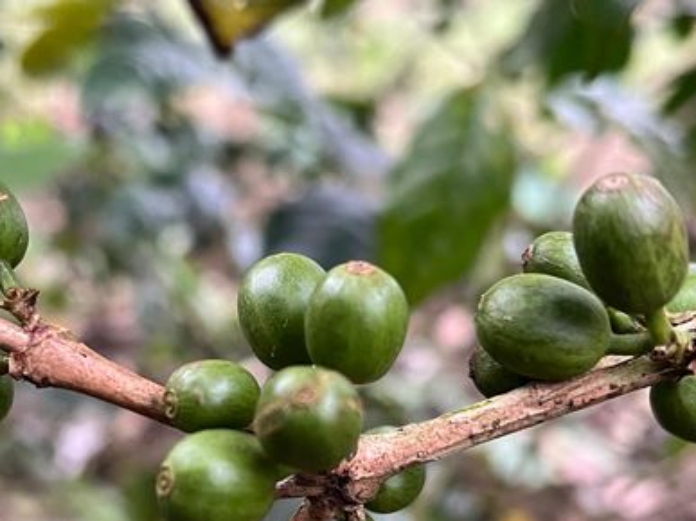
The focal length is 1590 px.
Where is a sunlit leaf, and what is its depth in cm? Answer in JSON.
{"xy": [446, 194], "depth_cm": 38.5}
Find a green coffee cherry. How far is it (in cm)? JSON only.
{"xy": [632, 241], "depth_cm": 17.0}
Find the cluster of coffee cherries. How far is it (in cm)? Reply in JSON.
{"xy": [288, 408], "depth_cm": 16.3}
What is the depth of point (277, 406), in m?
0.164
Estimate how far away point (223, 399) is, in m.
0.182
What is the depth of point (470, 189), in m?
0.387
